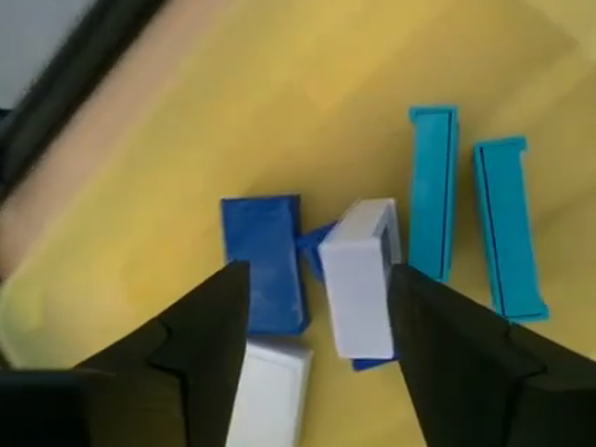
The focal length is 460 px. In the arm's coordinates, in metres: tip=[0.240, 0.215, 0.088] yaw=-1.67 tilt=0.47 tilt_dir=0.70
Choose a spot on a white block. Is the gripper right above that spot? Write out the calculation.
White block: at (265, 422)
Where the gripper would land: (334, 268)
Offset right in the picture ~ -0.047 m
Offset up in the picture ~ -0.084 m
Picture right, in the arm's axes = (cos(yaw), sin(yaw)) = (cos(-1.67), sin(-1.67)) = (-0.099, -0.995)
Picture up, in the arm's axes = (-sin(yaw), cos(yaw)) = (0.995, -0.099)
Move = offset right * picture right + offset up * picture up = -0.047 * (-0.099, -0.995) + (-0.084) * (0.995, -0.099) = (-0.079, 0.055) m
New position = tip + move = (0.240, 0.215) + (-0.079, 0.055) = (0.161, 0.270) m
Distance to move = sqrt((-0.079)**2 + 0.055**2) = 0.096 m
Lined up (within 0.02 m)? 0.096 >= 0.02, so no
